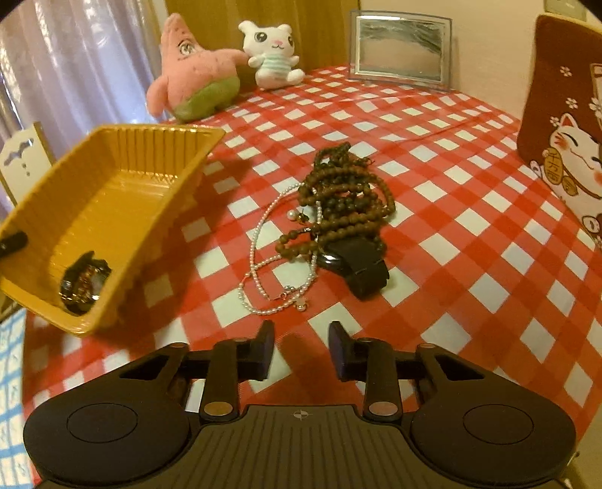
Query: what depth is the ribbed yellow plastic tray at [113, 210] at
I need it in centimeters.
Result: 29.1cm
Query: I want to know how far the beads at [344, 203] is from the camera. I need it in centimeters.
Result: 24.4cm
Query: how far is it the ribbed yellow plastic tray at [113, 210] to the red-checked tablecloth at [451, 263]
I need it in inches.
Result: 14.6in
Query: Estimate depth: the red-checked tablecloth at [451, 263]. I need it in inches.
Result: 7.9in
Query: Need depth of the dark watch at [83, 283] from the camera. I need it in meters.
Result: 0.179m
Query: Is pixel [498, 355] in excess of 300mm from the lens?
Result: No
